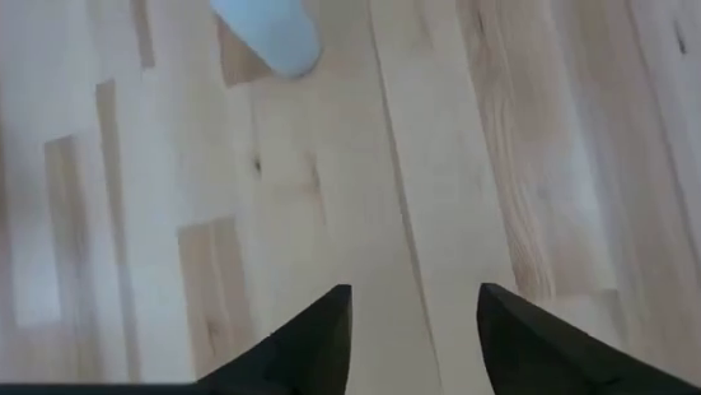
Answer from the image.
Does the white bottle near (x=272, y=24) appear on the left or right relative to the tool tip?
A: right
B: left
B
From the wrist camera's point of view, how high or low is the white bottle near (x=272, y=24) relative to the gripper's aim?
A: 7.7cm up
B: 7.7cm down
A
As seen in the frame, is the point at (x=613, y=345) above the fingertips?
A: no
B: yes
A
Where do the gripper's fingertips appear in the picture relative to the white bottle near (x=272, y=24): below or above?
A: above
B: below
B
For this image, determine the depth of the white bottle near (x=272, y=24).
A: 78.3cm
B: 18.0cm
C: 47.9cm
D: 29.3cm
B
